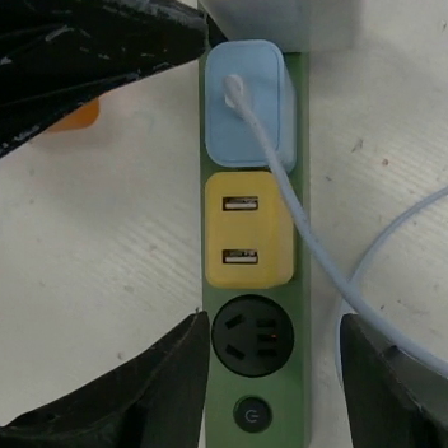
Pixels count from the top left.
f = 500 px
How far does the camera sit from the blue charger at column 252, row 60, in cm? Looking through the camera, the blue charger at column 252, row 60 is about 16.7 centimetres away.
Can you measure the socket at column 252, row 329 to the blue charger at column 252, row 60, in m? The distance separating the socket at column 252, row 329 and the blue charger at column 252, row 60 is roughly 0.108 metres.
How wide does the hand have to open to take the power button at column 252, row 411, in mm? The power button at column 252, row 411 is roughly 17 millimetres across.
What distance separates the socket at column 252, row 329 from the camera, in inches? In camera coordinates, the socket at column 252, row 329 has a depth of 8.6 inches.
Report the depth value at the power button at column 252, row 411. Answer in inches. From where the picture was taken, the power button at column 252, row 411 is about 8.7 inches away.
